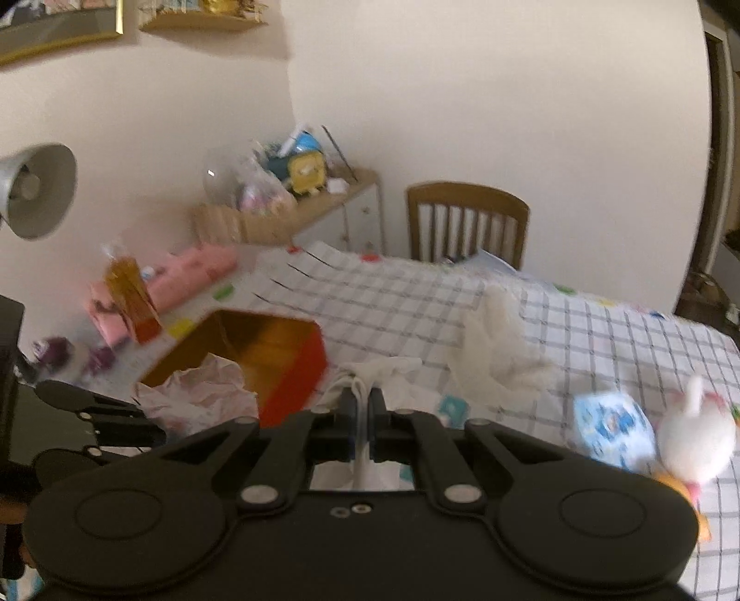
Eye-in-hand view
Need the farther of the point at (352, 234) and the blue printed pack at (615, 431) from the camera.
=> The point at (352, 234) is further.
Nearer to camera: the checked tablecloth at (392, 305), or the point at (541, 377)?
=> The point at (541, 377) sits closer.
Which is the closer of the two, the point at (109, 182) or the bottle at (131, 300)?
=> The bottle at (131, 300) is in front.
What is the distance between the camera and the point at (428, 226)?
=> The depth is 1243 mm.
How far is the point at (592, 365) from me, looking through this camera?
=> Around 385 mm.
